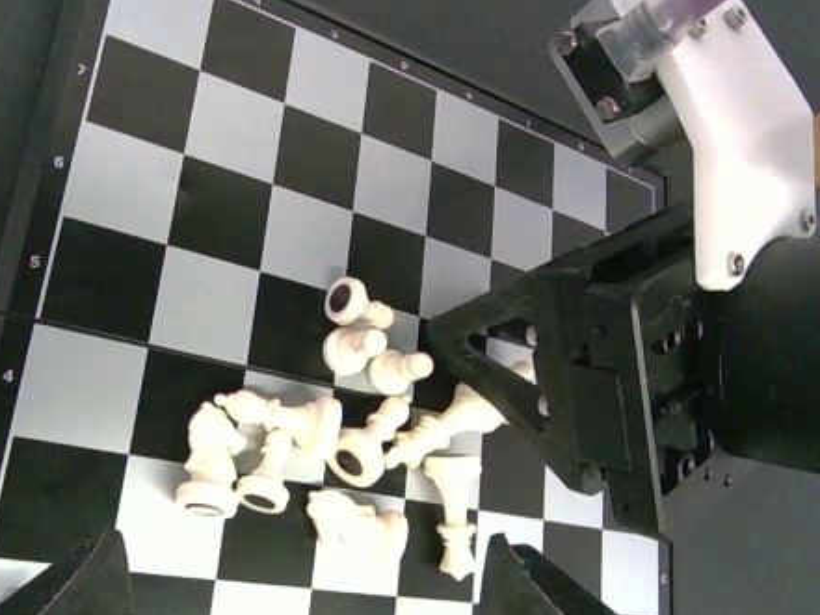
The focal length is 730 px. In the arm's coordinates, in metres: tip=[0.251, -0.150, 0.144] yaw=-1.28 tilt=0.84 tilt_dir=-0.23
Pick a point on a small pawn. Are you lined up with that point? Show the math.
Small pawn: pixel (348, 348)
Going straight down, the gripper lands at: (99, 547)
Gap right in the picture ≈ 0.073 m
Gap up in the picture ≈ 0.062 m
Picture right, in the arm's axes = (cos(yaw), sin(yaw)) = (cos(-1.28), sin(-1.28)) = (0.287, -0.958)
Picture up, in the arm's axes = (-sin(yaw), cos(yaw)) = (0.958, 0.287)
Move = gap right × picture right + gap up × picture up = 0.073 × (0.287, -0.958) + 0.062 × (0.958, 0.287) = (0.080, -0.052) m
Goal = tip + move = (0.251, -0.150) + (0.080, -0.052) = (0.331, -0.202) m
Distance to move = √(0.080² + (-0.052)²) = 0.095 m
Lined up (within 0.02 m)? 0.095 ≥ 0.02, so no
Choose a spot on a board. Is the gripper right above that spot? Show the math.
Board: pixel (237, 149)
Going straight down, the gripper lands at: (99, 547)
Gap right in the picture ≈ 0.036 m
Gap up in the picture ≈ 0.127 m
Picture right, in the arm's axes = (cos(yaw), sin(yaw)) = (cos(-1.28), sin(-1.28)) = (0.287, -0.958)
Picture up, in the arm's axes = (-sin(yaw), cos(yaw)) = (0.958, 0.287)
Move = gap right × picture right + gap up × picture up = 0.036 × (0.287, -0.958) + 0.127 × (0.958, 0.287) = (0.132, 0.002) m
Goal = tip + move = (0.251, -0.150) + (0.132, 0.002) = (0.383, -0.148) m
Distance to move = √(0.132² + 0.002²) = 0.132 m
Lined up (within 0.02 m)? 0.132 ≥ 0.02, so no
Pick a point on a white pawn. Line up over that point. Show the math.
White pawn: pixel (209, 493)
Going straight down, the gripper lands at: (99, 547)
Gap right in the picture ≈ 0.025 m
Gap up in the picture ≈ 0.014 m
Picture right, in the arm's axes = (cos(yaw), sin(yaw)) = (cos(-1.28), sin(-1.28)) = (0.287, -0.958)
Picture up, in the arm's axes = (-sin(yaw), cos(yaw)) = (0.958, 0.287)
Move = gap right × picture right + gap up × picture up = 0.025 × (0.287, -0.958) + 0.014 × (0.958, 0.287) = (0.021, -0.020) m
Goal = tip + move = (0.251, -0.150) + (0.021, -0.020) = (0.272, -0.170) m
Distance to move = √(0.021² + (-0.020)²) = 0.029 m
Lined up to begin with (within 0.02 m)? 0.029 ≥ 0.02, so no
